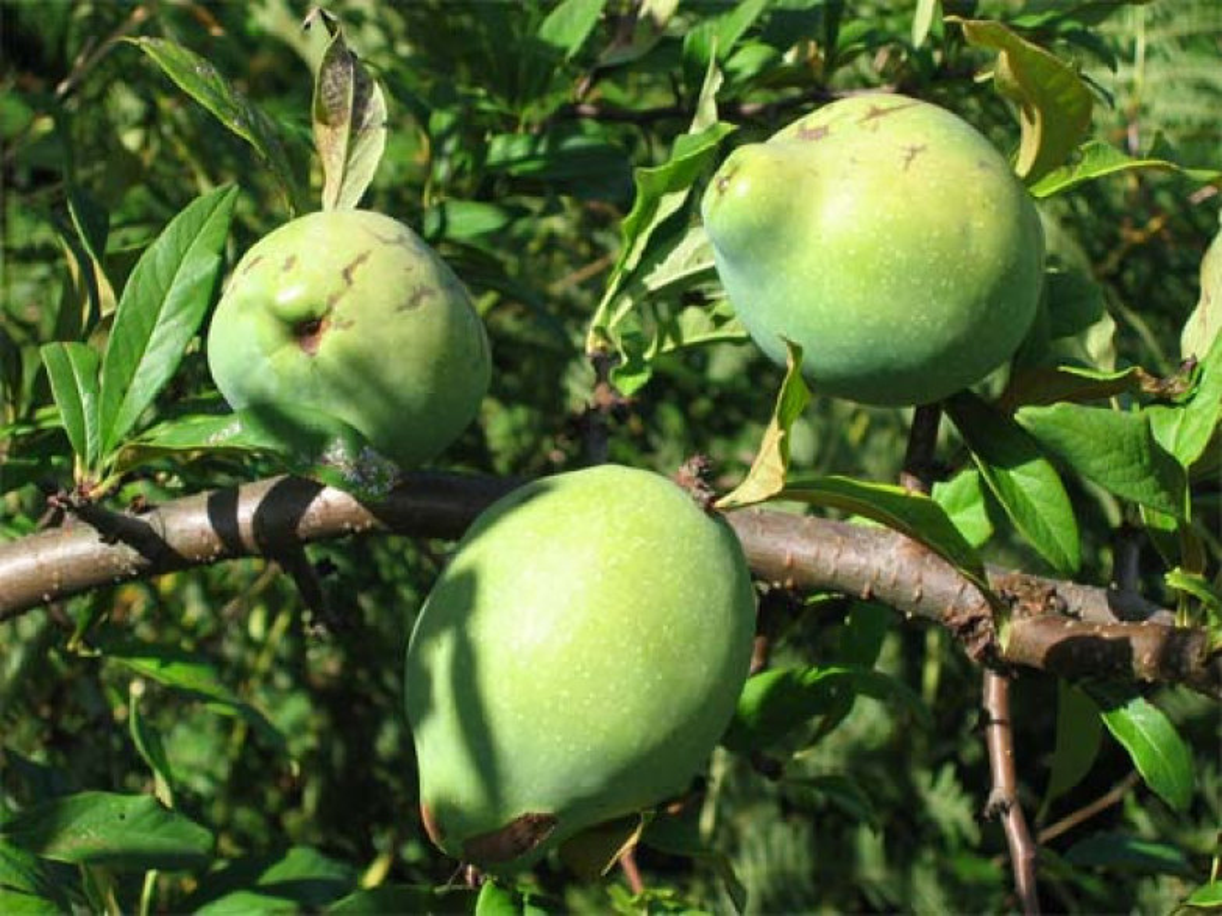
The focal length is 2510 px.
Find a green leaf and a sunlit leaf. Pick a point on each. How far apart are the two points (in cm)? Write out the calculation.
Green leaf: at (163, 312), depth ≈ 46.9 cm
Sunlit leaf: at (347, 124), depth ≈ 45.5 cm
Offset in the image plane ≈ 4.9 cm
Depth offset = 46.9 - 45.5 = 1.4 cm
Total distance = √(offset in the image plane² + depth offset²) = √(4.9² + 1.4²) = 5.1 cm
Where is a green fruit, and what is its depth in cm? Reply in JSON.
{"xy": [575, 662], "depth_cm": 39.0}
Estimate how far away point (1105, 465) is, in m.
0.421
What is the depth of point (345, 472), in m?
0.411
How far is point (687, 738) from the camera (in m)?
0.400
